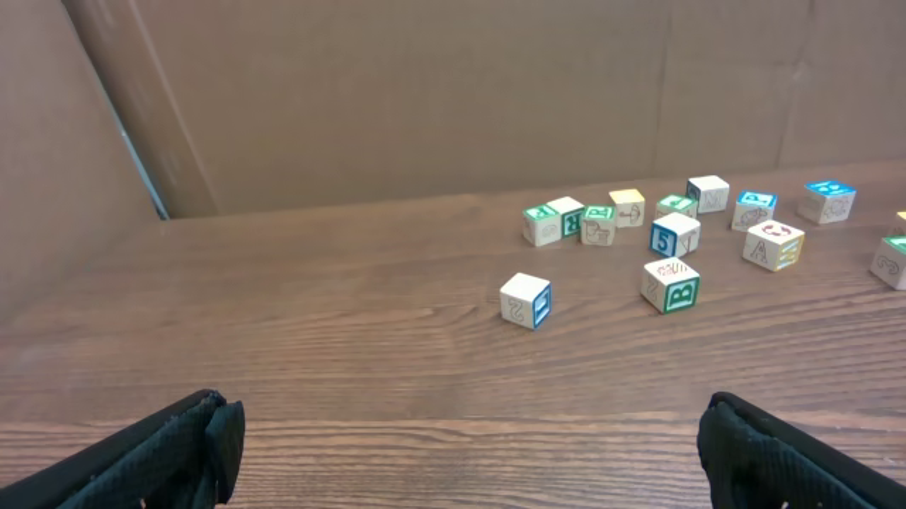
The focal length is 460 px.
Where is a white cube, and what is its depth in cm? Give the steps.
Location: (826, 205)
Endpoints: (819, 222), (833, 182)
Apparent size = √((833 − 819)² + (222 − 182)²) = 42 px
Real size ≈ 4.0 cm
Depth = focal length × real size ÷ apparent size = 460 × 4.0 ÷ 42 = 43.8 cm
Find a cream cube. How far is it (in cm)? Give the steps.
Location: (775, 241)
Endpoints: (764, 268), (780, 224)
Apparent size = √((780 − 764)² + (268 − 224)²) = 47 px
Real size ≈ 4.0 cm
Depth = focal length × real size ÷ apparent size = 460 × 4.0 ÷ 47 = 39.1 cm
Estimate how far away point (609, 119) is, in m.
0.57
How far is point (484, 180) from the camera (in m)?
0.64
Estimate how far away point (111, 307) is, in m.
0.49
